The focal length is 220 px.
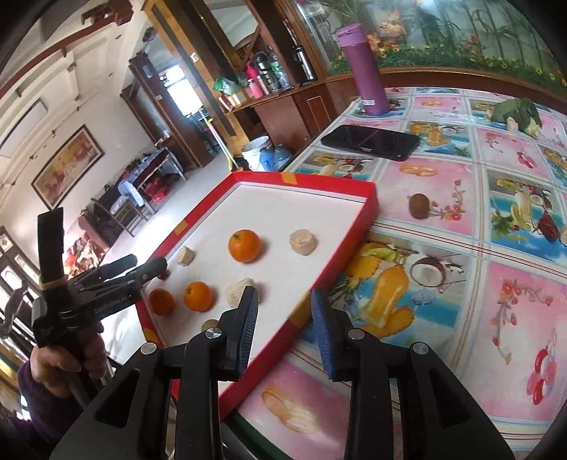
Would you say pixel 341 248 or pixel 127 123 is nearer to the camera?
pixel 341 248

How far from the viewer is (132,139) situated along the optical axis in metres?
3.64

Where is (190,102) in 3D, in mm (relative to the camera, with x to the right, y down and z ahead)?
(-1713, -2530, 3275)

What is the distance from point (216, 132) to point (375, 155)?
2207mm

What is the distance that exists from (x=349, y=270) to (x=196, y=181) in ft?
11.05

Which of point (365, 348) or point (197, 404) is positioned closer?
point (197, 404)

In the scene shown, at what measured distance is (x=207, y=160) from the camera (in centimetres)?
351.5

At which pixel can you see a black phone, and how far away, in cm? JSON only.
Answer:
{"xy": [370, 142], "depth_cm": 30.7}

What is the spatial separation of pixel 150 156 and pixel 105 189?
1.49 m

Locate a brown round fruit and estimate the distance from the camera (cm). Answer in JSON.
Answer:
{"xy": [419, 206], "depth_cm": 18.3}

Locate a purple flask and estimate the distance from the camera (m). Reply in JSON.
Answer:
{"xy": [362, 71], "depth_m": 0.338}

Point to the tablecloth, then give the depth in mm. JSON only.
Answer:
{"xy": [425, 177], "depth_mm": 223}

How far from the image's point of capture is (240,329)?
8.2 cm

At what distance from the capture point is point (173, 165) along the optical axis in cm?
339.0

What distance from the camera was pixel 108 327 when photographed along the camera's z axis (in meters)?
1.57

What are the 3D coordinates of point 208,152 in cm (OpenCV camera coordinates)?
(-129.4, -147.2, 348.1)

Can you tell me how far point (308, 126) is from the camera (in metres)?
1.40

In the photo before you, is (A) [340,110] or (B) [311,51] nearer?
(B) [311,51]

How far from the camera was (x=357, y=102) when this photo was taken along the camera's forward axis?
0.46 m

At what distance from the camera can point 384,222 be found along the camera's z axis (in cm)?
21.1

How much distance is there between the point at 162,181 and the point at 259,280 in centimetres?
433.7
